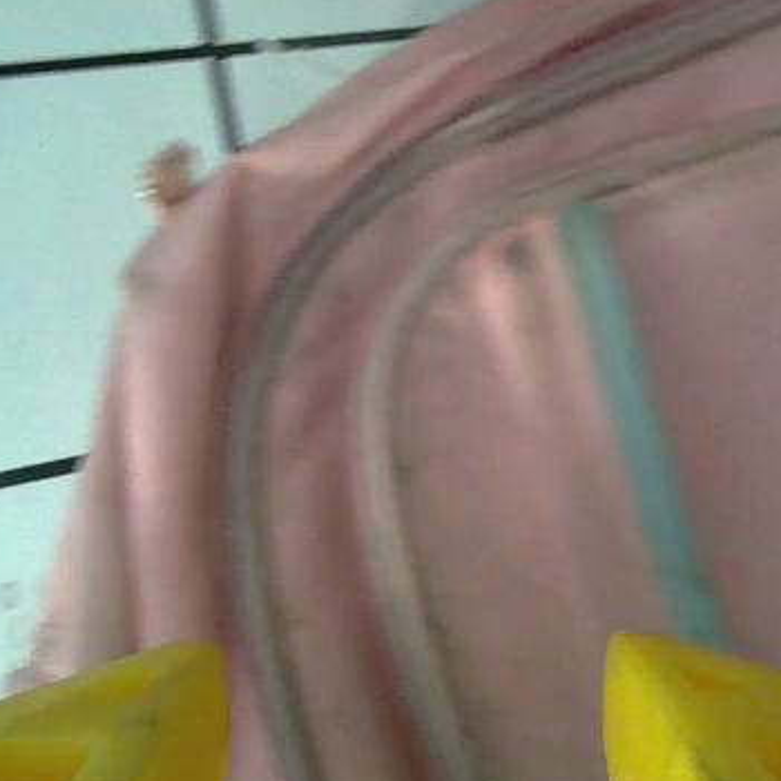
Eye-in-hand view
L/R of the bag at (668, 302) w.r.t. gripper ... right
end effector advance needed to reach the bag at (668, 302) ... 0.089 m
